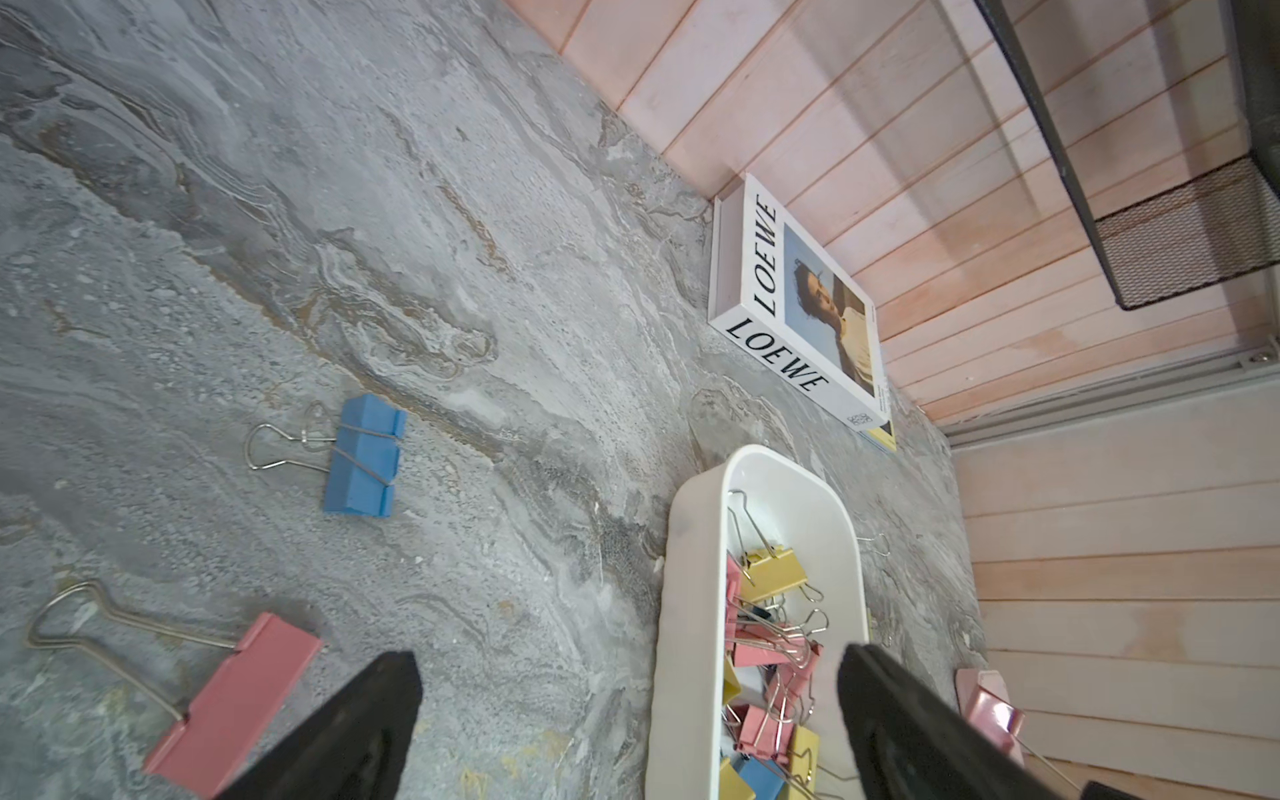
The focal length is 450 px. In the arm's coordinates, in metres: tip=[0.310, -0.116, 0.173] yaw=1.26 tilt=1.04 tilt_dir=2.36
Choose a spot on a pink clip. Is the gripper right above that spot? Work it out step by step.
Pink clip: at (235, 701)
Going straight down, the gripper lands at: (421, 639)
Offset right in the picture ~ -0.064 m
Offset up in the picture ~ -0.017 m
Picture right, in the arm's axes = (cos(yaw), sin(yaw)) = (cos(1.26), sin(1.26)) = (0.306, 0.952)
Picture up, in the arm's axes = (-sin(yaw), cos(yaw)) = (-0.952, 0.306)
Move = offset right * picture right + offset up * picture up = -0.064 * (0.306, 0.952) + (-0.017) * (-0.952, 0.306) = (-0.003, -0.066) m
Target = tip + move = (0.310, -0.116) + (-0.003, -0.066) = (0.307, -0.182) m
Distance to move = sqrt((-0.003)**2 + (-0.066)**2) = 0.066 m
Lined up (within 0.02 m)? 0.066 >= 0.02, so no
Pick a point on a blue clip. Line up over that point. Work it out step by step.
Blue clip: at (363, 457)
Going straight down, the gripper lands at: (421, 639)
Offset right in the picture ~ -0.043 m
Offset up in the picture ~ 0.071 m
Picture right, in the arm's axes = (cos(yaw), sin(yaw)) = (cos(1.26), sin(1.26)) = (0.306, 0.952)
Picture up, in the arm's axes = (-sin(yaw), cos(yaw)) = (-0.952, 0.306)
Move = offset right * picture right + offset up * picture up = -0.043 * (0.306, 0.952) + 0.071 * (-0.952, 0.306) = (-0.081, -0.019) m
Target = tip + move = (0.310, -0.116) + (-0.081, -0.019) = (0.229, -0.135) m
Distance to move = sqrt((-0.081)**2 + (-0.019)**2) = 0.083 m
Lined up before the move (within 0.02 m)? 0.083 >= 0.02, so no
